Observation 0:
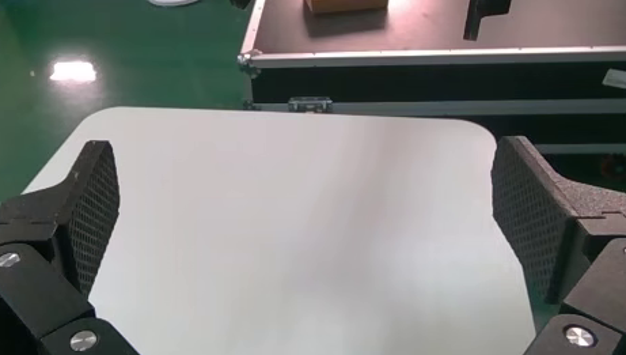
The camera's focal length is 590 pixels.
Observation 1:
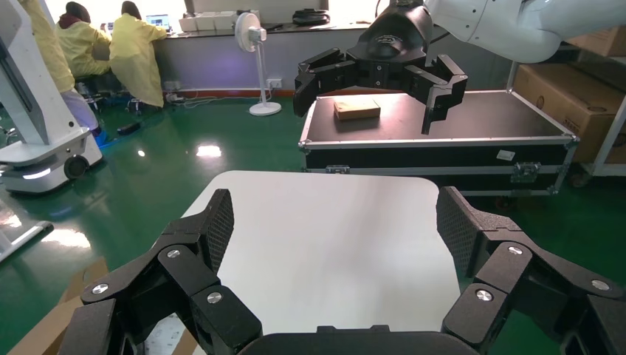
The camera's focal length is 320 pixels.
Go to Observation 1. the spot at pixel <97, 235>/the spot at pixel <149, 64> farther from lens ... the spot at pixel <149, 64>
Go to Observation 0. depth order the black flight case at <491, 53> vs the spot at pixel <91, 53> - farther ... the spot at pixel <91, 53>
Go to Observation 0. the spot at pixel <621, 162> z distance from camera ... 1.91 meters
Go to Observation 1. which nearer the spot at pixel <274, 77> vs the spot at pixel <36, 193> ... the spot at pixel <36, 193>
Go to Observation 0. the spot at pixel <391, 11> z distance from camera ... 1.83 meters
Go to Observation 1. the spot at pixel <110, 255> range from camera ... 1.73 meters
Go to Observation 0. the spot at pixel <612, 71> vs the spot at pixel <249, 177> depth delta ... 0.86 meters
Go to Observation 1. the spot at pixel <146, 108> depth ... 3.59 meters
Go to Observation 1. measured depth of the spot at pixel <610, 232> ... 1.68 meters
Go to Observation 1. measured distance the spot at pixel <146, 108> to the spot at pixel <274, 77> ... 1.48 meters
